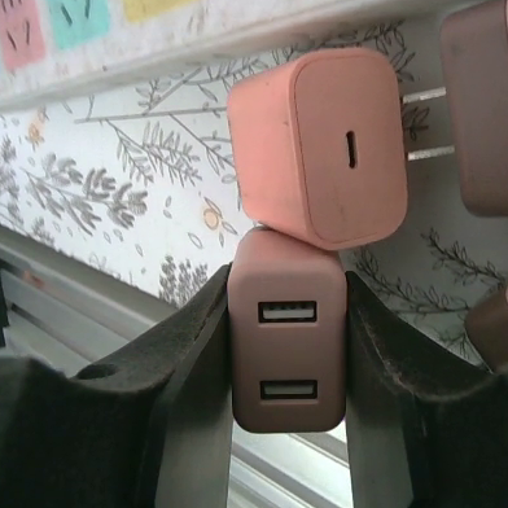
If the image were rotated 180 degrees in its own plane, which side of the power strip at [65, 1] would the plug at [287, 284] be on, left or right? left
Is the plug at [287, 284]'s pixel column index in the image lower than the power strip at [65, 1]'s? no
Taking image rows numbered from the bottom, is the row of the plug at [287, 284] minus the row of the power strip at [65, 1] negative or positive? negative
In a re-render with exponential distance fog, which would show stronger contrast, the plug at [287, 284] or the power strip at [65, 1]? the plug
